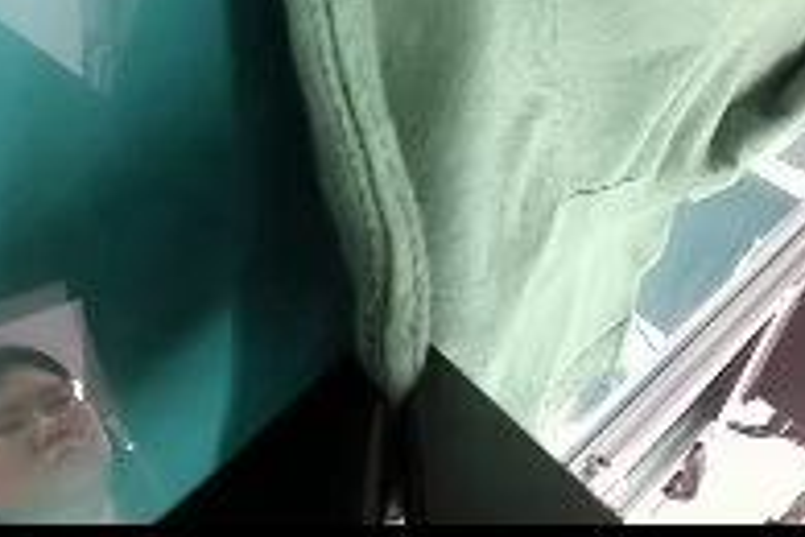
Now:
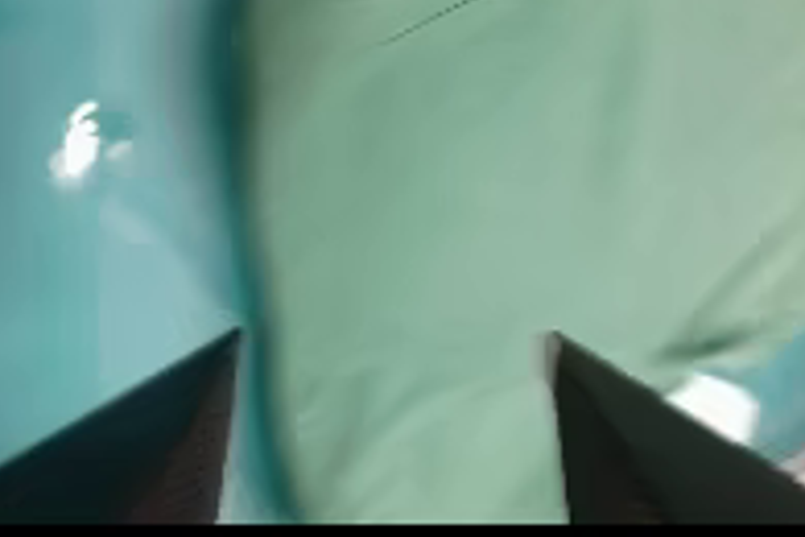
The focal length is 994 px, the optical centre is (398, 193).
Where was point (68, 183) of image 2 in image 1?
out of view
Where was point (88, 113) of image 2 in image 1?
out of view
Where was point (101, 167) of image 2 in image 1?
out of view
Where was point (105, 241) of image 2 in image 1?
out of view
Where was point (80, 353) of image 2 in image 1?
out of view
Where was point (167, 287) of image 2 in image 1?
out of view
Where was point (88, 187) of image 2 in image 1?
out of view
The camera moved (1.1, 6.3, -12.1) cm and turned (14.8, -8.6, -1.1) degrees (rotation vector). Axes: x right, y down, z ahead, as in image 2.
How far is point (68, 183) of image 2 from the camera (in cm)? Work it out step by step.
Match in image 1: out of view, so can't triangulate
Depth ~ 23.0 cm
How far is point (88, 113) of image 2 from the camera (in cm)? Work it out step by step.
Match in image 1: out of view, so can't triangulate
Depth ~ 22.6 cm
